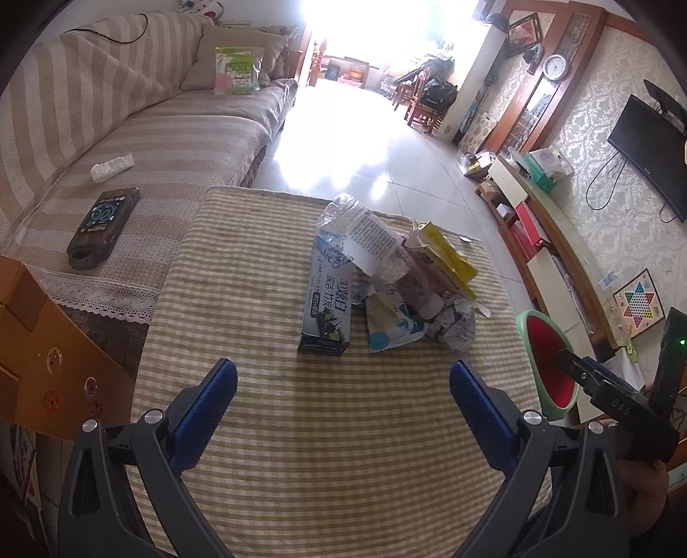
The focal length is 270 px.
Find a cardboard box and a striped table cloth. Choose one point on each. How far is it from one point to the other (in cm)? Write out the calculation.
Cardboard box: at (325, 332), depth: about 24.9 cm
Striped table cloth: at (354, 454), depth: about 21.9 cm
Difference across the image: about 12.1 cm
Depth difference = 24.9 - 21.9 = 3.0 cm
Straight-line distance = sqrt(difference across the image^2 + depth difference^2) = sqrt(12.1^2 + 3.0^2) = 12.5 cm
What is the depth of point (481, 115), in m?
2.175
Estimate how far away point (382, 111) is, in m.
2.591
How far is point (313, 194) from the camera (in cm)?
118.9
